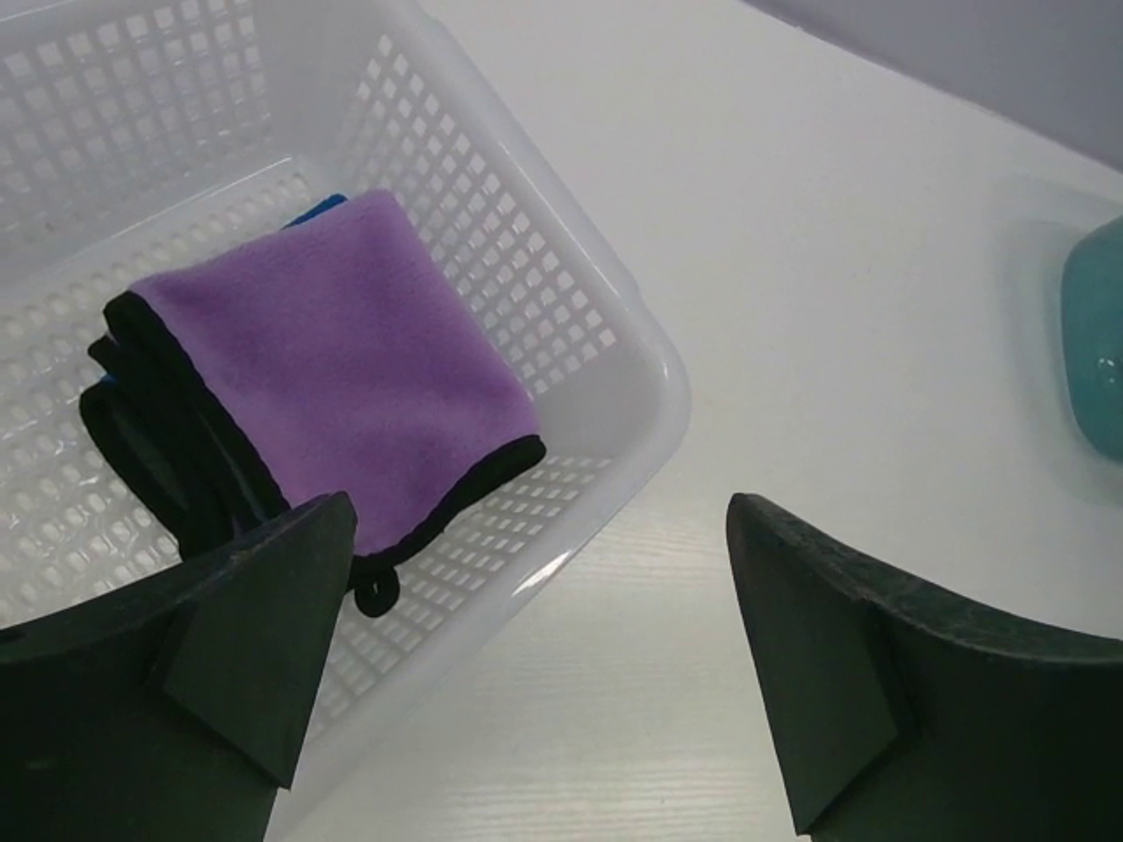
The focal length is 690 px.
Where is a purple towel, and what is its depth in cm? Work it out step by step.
Position in the image: (321, 355)
Edge pixels: (228, 254), (430, 539)
Span in pixels = sqrt((430 - 228)^2 + (539 - 254)^2) = 349 px
True span: about 13.8 cm
Distance from the camera = focal length * true span / span in pixels = 690 * 13.8 / 349 = 27.3 cm
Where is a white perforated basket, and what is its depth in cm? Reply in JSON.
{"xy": [172, 130], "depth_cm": 29.1}
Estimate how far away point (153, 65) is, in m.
0.26
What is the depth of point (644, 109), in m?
0.45
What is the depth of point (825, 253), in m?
0.49
